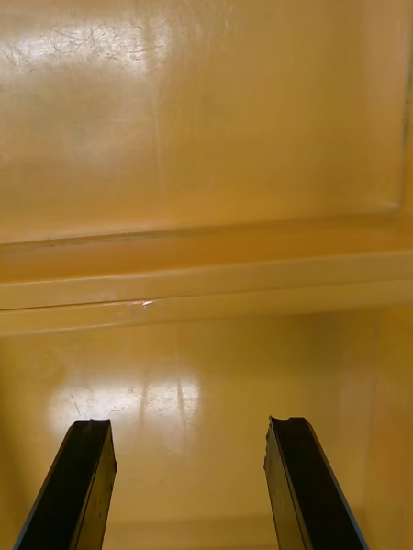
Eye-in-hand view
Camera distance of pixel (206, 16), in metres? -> Seen from the camera, pixel (206, 16) lies at a depth of 0.195 metres.
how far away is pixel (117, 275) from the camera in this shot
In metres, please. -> The range from the camera to pixel (117, 275) is 0.181 metres.
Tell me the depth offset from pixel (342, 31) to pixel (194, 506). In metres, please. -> The depth gap between pixel (342, 31) and the farther pixel (194, 506) is 0.122 metres.
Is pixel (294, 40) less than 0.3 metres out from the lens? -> yes
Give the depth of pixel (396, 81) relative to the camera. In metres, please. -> The range from the camera to pixel (396, 81) is 0.210 metres.
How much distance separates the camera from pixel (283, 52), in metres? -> Looking through the camera, pixel (283, 52) is about 0.203 metres away.
